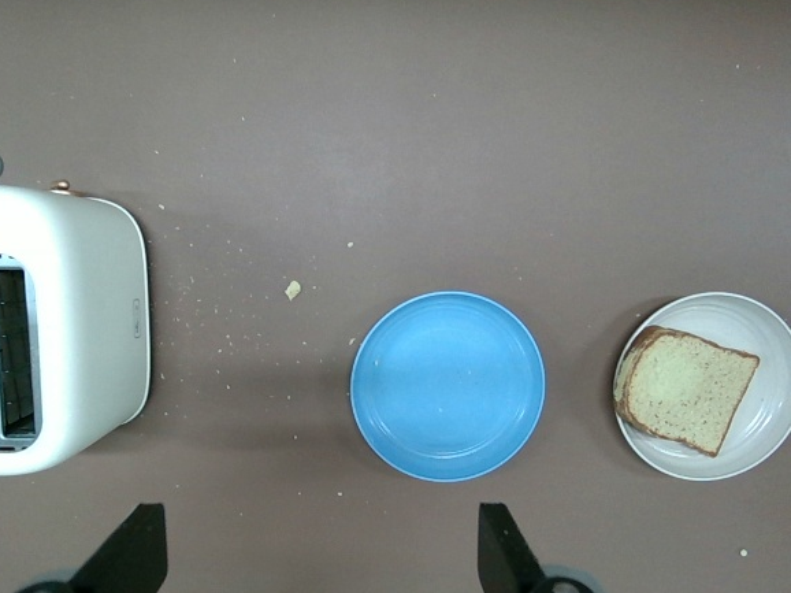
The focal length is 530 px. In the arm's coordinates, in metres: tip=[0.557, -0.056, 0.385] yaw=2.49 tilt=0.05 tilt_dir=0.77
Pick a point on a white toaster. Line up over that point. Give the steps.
White toaster: at (73, 329)
Spot straight below the gripper: (350, 323)
Error right in the image ≈ -0.208 m
Error up in the image ≈ 0.022 m
Image right, in the arm's axes = (cos(yaw), sin(yaw)) = (cos(2.49), sin(2.49)) = (-0.795, 0.606)
Image up, in the arm's axes = (-sin(yaw), cos(yaw)) = (-0.606, -0.795)
Move = error right × image right + error up × image up = -0.208 × (-0.795, 0.606) + 0.022 × (-0.606, -0.795) = (0.152, -0.144) m
Goal = tip + move = (0.557, -0.056) + (0.152, -0.144) = (0.709, -0.200) m
Distance to move = √(0.152² + (-0.144)²) = 0.209 m
Lined up before moving (within 0.02 m)? 0.209 ≥ 0.02, so no
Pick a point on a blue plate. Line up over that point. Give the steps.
Blue plate: at (448, 385)
Spot straight below the gripper: (350, 323)
Error right in the image ≈ 0.101 m
Error up in the image ≈ -0.066 m
Image right, in the arm's axes = (cos(yaw), sin(yaw)) = (cos(2.49), sin(2.49)) = (-0.795, 0.606)
Image up, in the arm's axes = (-sin(yaw), cos(yaw)) = (-0.606, -0.795)
Move = error right × image right + error up × image up = 0.101 × (-0.795, 0.606) + (-0.066) × (-0.606, -0.795) = (-0.040, 0.114) m
Goal = tip + move = (0.557, -0.056) + (-0.040, 0.114) = (0.517, 0.058) m
Distance to move = √((-0.040)² + 0.114²) = 0.121 m
Lined up before moving (within 0.02 m)? 0.121 ≥ 0.02, so no
